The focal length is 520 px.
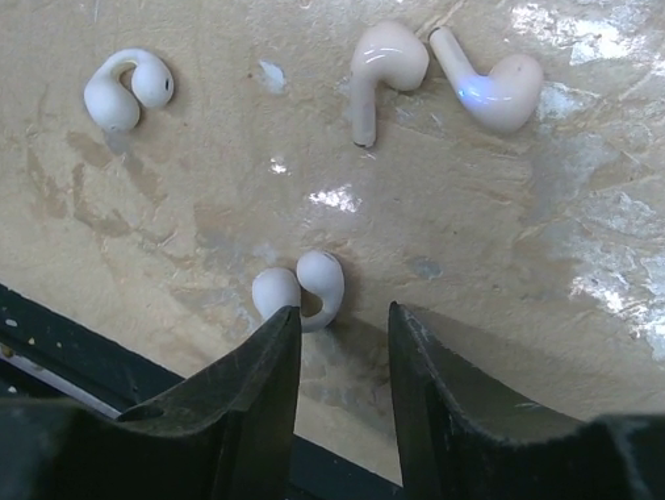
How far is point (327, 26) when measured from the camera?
0.461 feet

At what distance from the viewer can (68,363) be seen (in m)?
0.217

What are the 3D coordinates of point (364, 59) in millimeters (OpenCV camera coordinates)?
(8, -46, 126)

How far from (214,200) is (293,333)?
57mm

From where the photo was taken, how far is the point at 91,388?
0.702 ft

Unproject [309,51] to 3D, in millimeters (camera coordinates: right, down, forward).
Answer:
(-6, -55, 144)

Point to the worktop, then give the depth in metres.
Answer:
[573, 233], 0.130 metres

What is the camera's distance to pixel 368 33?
0.126m

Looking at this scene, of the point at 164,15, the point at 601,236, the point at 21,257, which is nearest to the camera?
the point at 601,236

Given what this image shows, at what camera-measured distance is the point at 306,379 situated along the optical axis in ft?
0.550

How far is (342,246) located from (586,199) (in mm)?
67

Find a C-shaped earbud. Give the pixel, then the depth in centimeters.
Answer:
(297, 284), 15.7 centimeters

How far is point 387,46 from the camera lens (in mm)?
124

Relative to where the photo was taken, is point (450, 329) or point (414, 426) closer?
point (414, 426)

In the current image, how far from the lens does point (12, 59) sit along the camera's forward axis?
0.181 m

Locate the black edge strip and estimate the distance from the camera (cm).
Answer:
(41, 326), 21.9 cm

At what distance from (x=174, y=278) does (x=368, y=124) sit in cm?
8.7

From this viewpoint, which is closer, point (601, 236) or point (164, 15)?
point (601, 236)

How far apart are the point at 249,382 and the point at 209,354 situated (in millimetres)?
96

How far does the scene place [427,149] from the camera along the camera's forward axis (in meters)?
0.138
